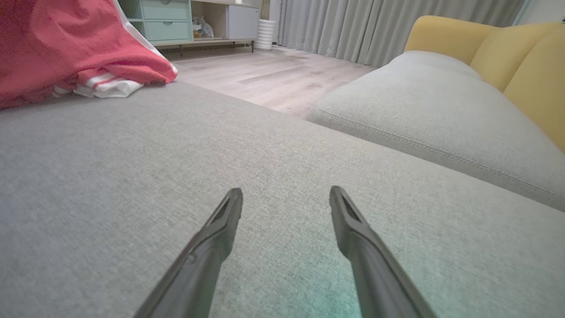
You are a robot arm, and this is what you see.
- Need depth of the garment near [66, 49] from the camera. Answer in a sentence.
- The garment near [66, 49] is at a depth of 0.23 metres.
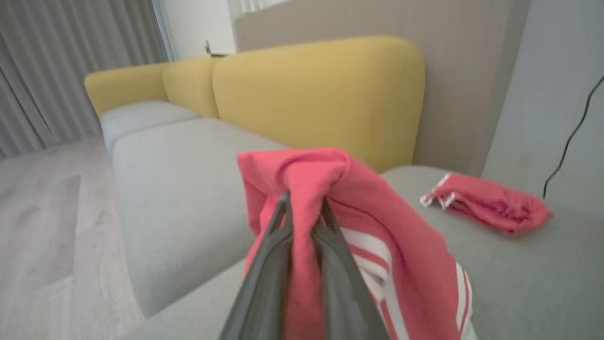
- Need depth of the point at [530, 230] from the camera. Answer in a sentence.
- The point at [530, 230] is at a depth of 0.36 metres.
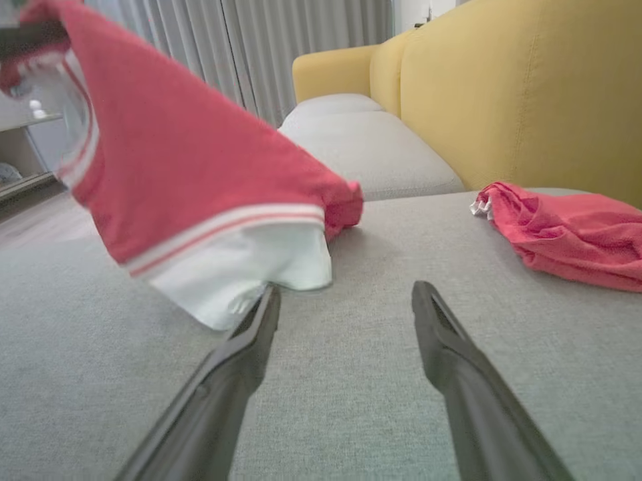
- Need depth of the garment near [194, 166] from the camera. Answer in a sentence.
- The garment near [194, 166] is at a depth of 0.25 metres.
